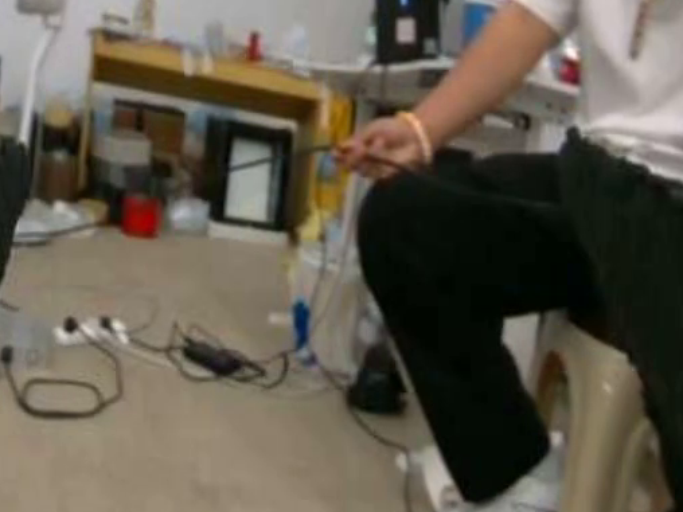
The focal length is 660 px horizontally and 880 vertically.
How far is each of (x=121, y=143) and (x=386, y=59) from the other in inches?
75.45

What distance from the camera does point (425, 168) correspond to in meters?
0.98

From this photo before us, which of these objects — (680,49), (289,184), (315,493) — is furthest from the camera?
(289,184)

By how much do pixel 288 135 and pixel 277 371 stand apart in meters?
2.00

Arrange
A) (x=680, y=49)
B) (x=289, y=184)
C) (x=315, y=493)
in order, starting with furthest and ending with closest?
(x=289, y=184), (x=315, y=493), (x=680, y=49)

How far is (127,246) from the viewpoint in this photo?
9.546 ft

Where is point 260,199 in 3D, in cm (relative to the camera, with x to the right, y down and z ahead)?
(-46.7, -24.8, 372.5)

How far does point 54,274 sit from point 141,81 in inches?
60.34

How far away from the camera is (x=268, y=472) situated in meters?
1.42

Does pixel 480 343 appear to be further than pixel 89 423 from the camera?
No

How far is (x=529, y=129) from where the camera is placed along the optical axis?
1709mm

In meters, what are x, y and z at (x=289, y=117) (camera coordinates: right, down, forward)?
(-0.320, -0.647, 4.000)

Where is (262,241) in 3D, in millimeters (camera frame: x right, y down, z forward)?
(-432, -67, 3571)

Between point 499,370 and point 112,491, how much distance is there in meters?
0.72

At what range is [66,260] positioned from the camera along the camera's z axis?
2.49 m

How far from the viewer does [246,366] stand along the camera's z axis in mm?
1923

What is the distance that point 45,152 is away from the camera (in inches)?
121.59

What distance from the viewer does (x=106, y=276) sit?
2.42 meters

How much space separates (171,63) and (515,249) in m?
2.86

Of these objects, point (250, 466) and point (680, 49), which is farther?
point (250, 466)

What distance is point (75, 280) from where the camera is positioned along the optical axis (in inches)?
90.95

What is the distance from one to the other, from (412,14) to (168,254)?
149.9cm

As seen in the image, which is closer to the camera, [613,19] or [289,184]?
[613,19]
